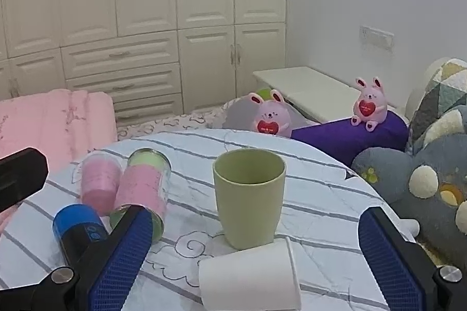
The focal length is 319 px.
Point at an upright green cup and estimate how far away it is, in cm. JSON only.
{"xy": [248, 196], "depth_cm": 30.6}
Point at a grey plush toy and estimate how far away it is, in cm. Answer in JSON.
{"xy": [461, 203], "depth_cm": 64.9}
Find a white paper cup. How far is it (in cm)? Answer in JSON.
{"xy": [252, 277], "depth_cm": 25.0}
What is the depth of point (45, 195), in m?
0.42
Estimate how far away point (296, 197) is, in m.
0.44
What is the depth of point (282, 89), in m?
1.64
